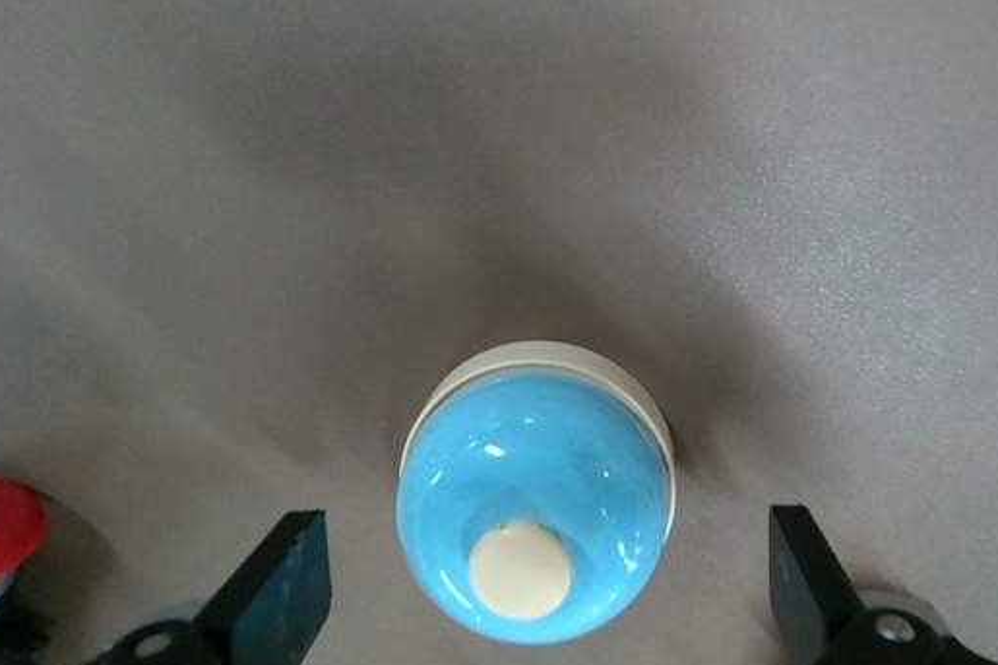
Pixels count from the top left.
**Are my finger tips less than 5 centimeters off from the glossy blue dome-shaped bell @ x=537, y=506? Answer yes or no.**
yes

